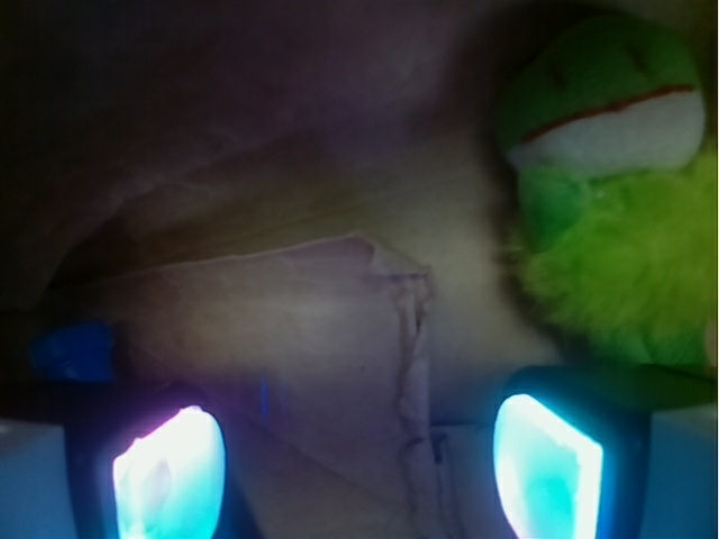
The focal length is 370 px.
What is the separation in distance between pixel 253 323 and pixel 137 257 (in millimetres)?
38

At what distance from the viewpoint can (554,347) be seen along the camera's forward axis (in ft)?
0.276

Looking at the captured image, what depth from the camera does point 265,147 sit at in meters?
0.094

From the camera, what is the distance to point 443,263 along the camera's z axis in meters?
0.089

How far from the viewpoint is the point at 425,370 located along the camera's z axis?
8.6 centimetres

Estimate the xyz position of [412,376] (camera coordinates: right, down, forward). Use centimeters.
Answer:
(1.7, 2.4, 8.6)

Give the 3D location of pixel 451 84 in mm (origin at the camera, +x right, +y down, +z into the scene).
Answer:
(27, -46, 89)

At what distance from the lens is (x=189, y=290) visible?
0.091 meters

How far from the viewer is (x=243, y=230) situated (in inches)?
3.73

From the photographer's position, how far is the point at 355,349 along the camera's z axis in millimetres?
87

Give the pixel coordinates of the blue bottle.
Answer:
(71, 349)

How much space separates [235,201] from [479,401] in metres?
0.077

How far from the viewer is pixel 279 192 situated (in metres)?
0.094

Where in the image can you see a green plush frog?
[612,213]

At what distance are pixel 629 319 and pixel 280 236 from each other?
0.082 meters
